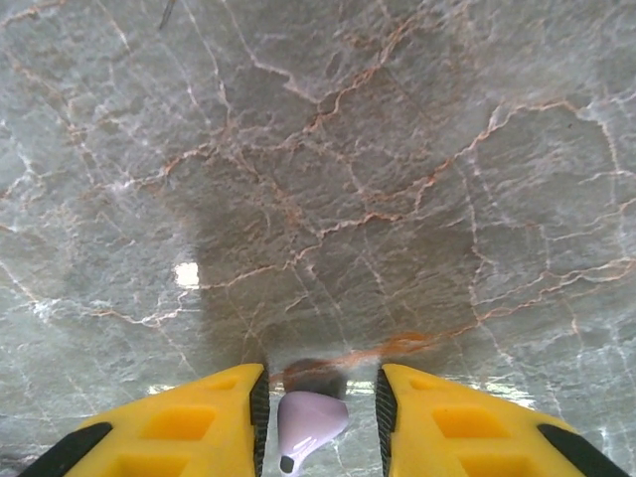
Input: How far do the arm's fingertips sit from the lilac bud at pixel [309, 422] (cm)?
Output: About 1.2cm from the lilac bud at pixel [309, 422].
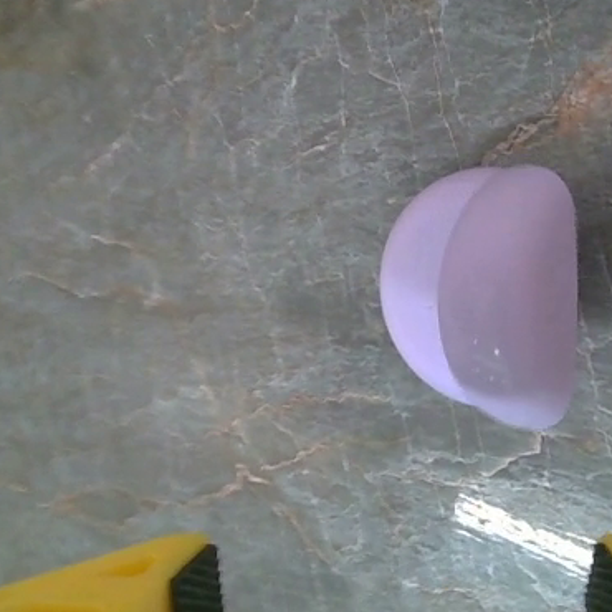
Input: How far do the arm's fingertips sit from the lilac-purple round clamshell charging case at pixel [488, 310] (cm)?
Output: About 4.1cm from the lilac-purple round clamshell charging case at pixel [488, 310].
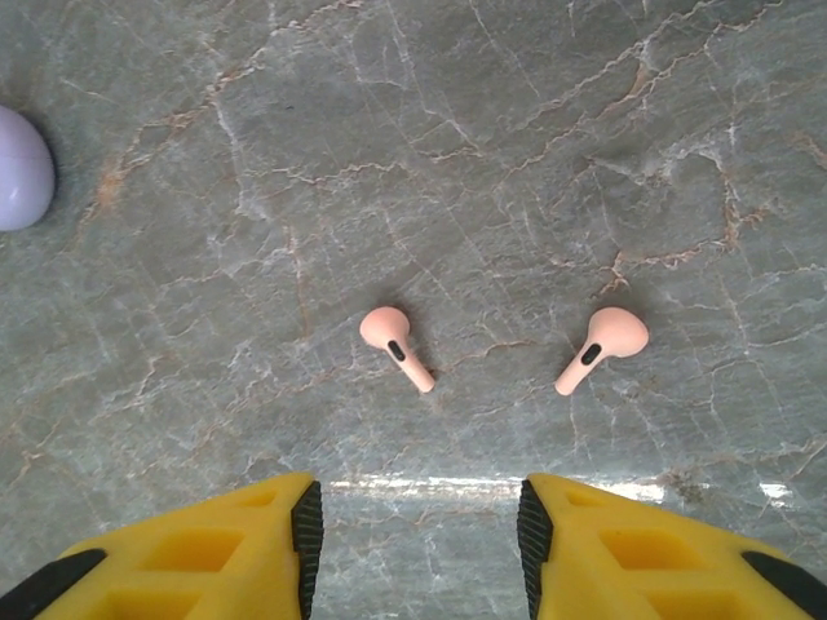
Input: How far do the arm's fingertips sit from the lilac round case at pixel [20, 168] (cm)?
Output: About 20.0cm from the lilac round case at pixel [20, 168].
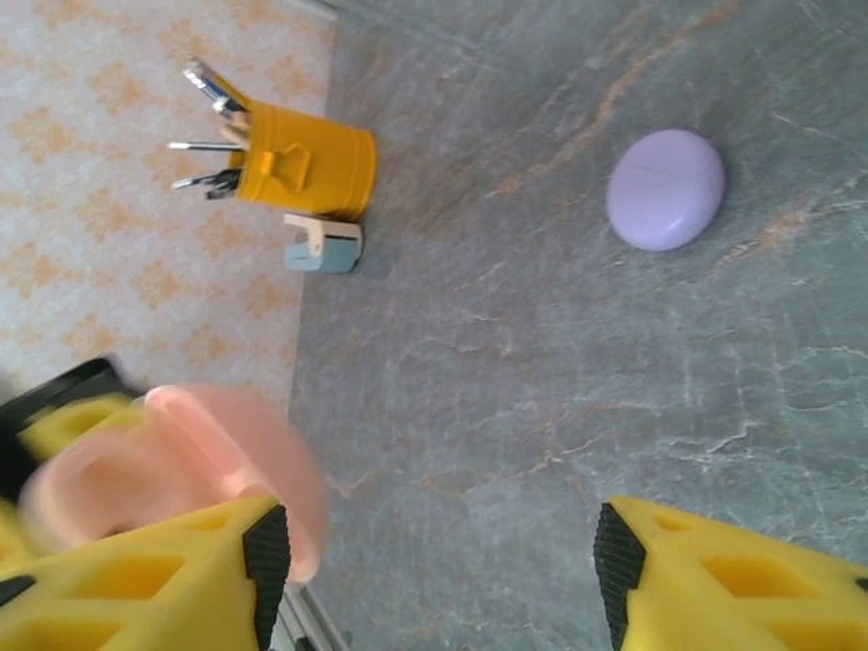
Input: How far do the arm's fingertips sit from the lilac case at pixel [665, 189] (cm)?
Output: About 17.0cm from the lilac case at pixel [665, 189].
